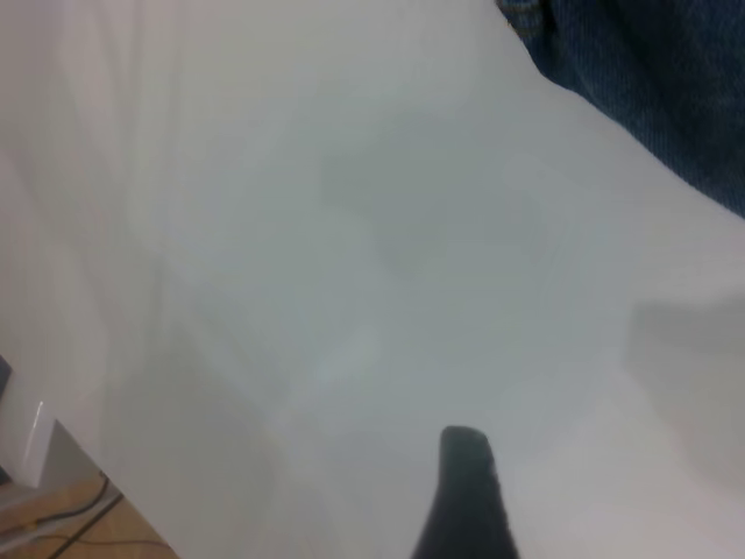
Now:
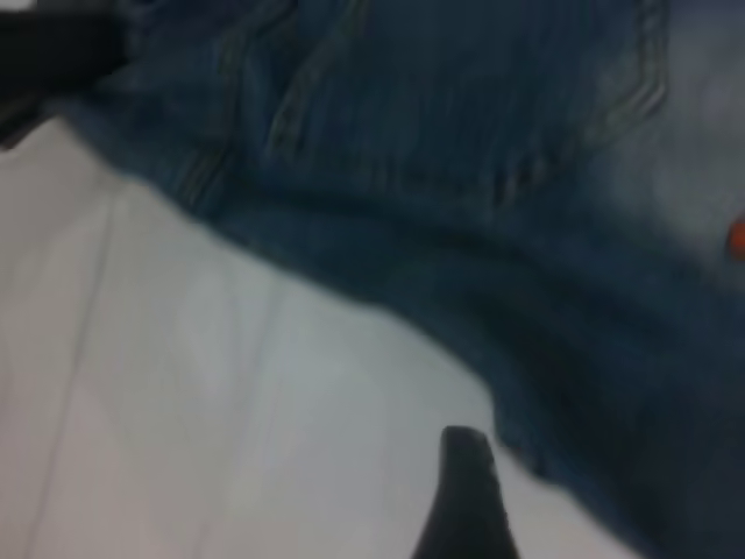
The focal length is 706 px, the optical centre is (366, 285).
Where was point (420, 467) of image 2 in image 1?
[430, 169]
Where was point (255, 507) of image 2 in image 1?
[248, 227]
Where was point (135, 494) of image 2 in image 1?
[121, 224]
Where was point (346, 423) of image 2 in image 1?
[345, 126]
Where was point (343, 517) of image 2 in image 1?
[344, 231]
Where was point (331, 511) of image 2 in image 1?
[329, 226]
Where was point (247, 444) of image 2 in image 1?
[235, 160]
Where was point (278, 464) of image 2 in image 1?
[271, 179]
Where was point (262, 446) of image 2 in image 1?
[252, 161]
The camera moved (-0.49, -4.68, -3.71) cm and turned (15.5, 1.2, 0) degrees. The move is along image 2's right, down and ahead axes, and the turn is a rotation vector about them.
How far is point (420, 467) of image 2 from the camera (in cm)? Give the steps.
Same point in image 1: (430, 169)
Lens distortion: small
Without the rotation = (430, 169) rotated by (-15.5, -1.2, 0) degrees = (415, 361)
Parallax in y = 361 − 467 = -106 px
Pixels from centre = 361 − 285 = 76 px
Depth = (focal length × move down − pixels from centre × move ahead) ÷ parallax = (706 × (-4.68) − 76 × (-3.71)) ÷ (-106) = (-3304.08 − (-281.96)) ÷ (-106) = -3022.12 ÷ (-106) = 28.5 cm
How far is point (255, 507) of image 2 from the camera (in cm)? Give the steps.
Same point in image 1: (248, 227)
Lens distortion: small
Without the rotation = (248, 227) rotated by (-15.5, -1.2, 0) degrees = (231, 420)
Parallax in y = 420 − 507 = -87 px
Pixels from centre = 420 − 285 = 135 px
Depth = (focal length × move down − pixels from centre × move ahead) ÷ parallax = (706 × (-4.68) − 135 × (-3.71)) ÷ (-87) = (-3304.08 − (-500.85)) ÷ (-87) = -2803.23 ÷ (-87) = 32.2 cm
